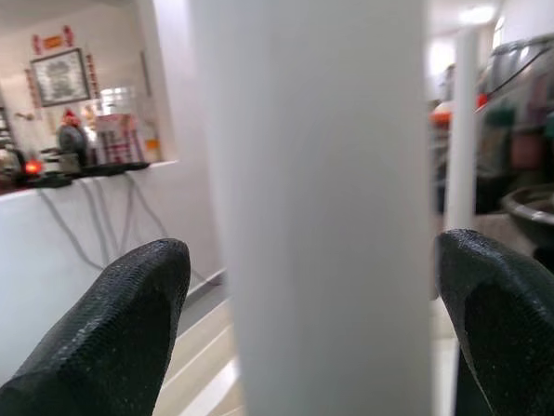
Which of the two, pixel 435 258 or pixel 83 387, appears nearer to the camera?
pixel 83 387

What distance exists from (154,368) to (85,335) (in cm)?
2.1

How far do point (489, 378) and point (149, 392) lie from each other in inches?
2.66

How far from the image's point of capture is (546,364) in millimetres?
60

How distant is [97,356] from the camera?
0.060m

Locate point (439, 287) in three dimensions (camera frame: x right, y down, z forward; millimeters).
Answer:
(42, 20, 97)

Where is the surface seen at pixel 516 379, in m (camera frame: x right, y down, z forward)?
(0.042, 0.030, 0.066)

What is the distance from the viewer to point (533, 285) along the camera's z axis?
66 mm

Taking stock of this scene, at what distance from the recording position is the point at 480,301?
0.077 m

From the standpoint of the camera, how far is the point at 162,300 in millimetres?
81

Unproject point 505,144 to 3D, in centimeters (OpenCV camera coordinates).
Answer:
(58.0, -16.1, 94.8)

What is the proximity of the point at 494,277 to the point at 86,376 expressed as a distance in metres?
0.075

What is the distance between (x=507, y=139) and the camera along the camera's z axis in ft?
3.106

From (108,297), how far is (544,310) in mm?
74

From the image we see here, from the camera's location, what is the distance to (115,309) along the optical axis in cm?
6.6

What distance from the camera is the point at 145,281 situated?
0.247ft

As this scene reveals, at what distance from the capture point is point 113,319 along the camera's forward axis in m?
0.065

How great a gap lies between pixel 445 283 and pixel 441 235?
13 mm

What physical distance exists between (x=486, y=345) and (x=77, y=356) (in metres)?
0.074
